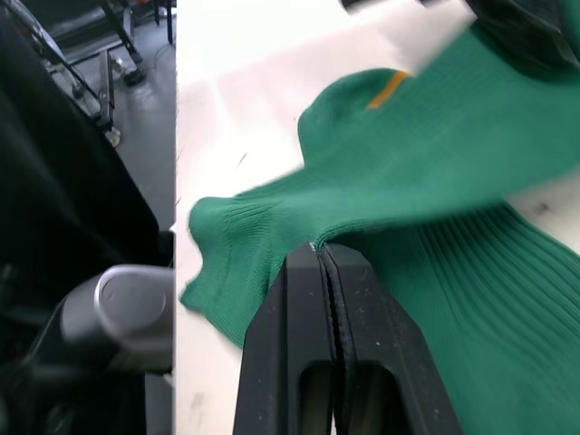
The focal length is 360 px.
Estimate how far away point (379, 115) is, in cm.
18.3
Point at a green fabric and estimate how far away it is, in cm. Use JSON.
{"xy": [428, 246], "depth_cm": 13.0}
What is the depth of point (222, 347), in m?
0.139
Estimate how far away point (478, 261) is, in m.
0.126
